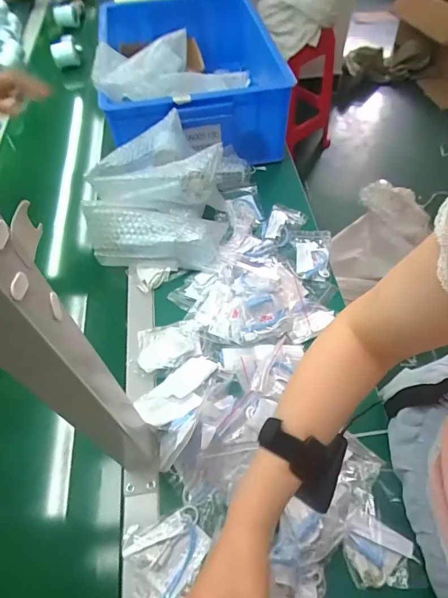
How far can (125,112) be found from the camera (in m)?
0.656

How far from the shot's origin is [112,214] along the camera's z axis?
0.612 meters

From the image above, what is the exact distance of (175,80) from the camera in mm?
659

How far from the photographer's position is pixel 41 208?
1340 millimetres

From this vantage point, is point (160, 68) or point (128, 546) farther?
point (160, 68)

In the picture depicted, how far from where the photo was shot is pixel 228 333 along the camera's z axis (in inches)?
21.63

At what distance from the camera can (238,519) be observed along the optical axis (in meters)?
0.309

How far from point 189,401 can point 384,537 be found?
26.5 centimetres

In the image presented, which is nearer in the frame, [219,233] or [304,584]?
[304,584]

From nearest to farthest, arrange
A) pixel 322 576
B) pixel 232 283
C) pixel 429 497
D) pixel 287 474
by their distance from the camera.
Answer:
pixel 287 474, pixel 429 497, pixel 322 576, pixel 232 283

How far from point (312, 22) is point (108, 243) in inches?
51.77

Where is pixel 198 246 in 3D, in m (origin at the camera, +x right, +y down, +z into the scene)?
(-0.039, -0.080, 0.597)

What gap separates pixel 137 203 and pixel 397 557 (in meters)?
0.573

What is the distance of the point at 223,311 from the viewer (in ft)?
1.860

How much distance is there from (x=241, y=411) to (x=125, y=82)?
1.802 ft

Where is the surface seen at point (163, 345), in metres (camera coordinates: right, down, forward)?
(-0.086, 0.066, 0.550)

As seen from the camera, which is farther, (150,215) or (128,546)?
(150,215)

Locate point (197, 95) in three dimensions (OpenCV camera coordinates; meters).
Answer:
(-0.044, -0.336, 0.644)

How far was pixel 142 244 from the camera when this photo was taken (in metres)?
0.603

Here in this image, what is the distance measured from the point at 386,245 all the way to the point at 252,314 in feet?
3.054

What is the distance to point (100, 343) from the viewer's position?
0.915 meters

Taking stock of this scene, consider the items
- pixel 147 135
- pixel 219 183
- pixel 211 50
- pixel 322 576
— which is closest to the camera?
pixel 322 576

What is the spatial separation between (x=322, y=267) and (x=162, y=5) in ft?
2.389
